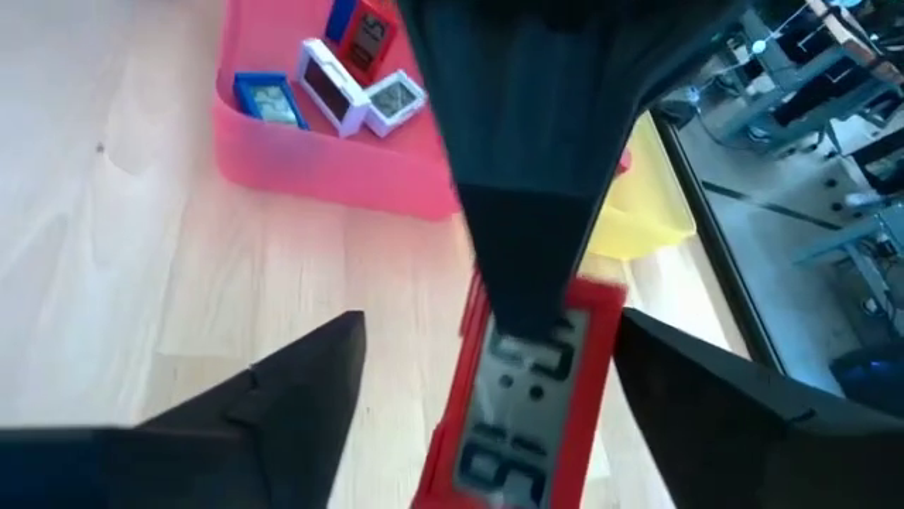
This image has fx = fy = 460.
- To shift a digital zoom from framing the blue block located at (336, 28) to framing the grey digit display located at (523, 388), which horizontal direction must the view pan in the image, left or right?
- right
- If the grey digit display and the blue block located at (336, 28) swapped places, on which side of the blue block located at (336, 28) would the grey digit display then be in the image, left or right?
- left
